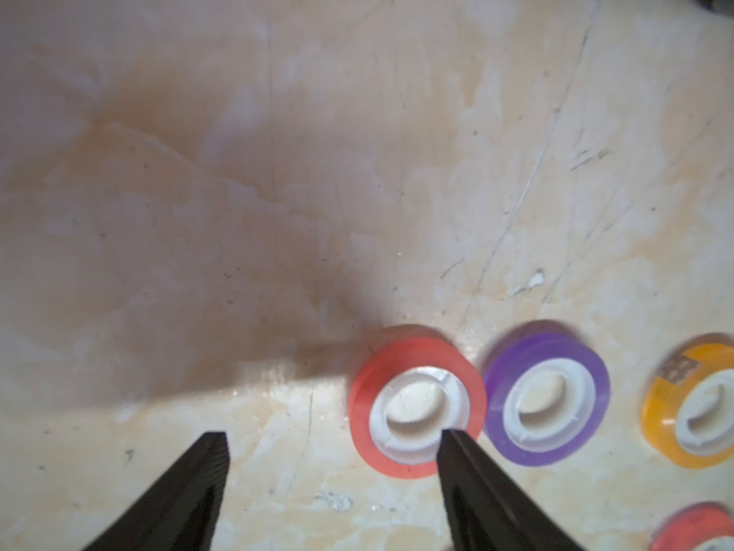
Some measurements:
Tell me if the fingertips are on the left or right side of the orange tape roll located at (689, 396) as seen in the image.
left
Which horizontal direction must the purple tape roll located at (542, 437) itself travel to be centred in the picture?
left
